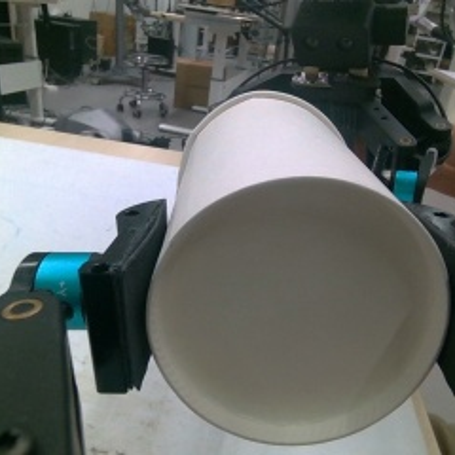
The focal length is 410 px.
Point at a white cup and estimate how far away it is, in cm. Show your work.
Pixel: (298, 304)
Edges: (168, 380), (385, 188)
Apparent size = √((385 − 168)² + (380 − 188)²) = 290 px
Real size ≈ 5.4 cm
Distance from the camera = focal length × real size ÷ apparent size = 410 × 5.4 ÷ 290 = 7.6 cm
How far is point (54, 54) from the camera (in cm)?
368.7
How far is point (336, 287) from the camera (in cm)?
7.5
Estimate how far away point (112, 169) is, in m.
0.488
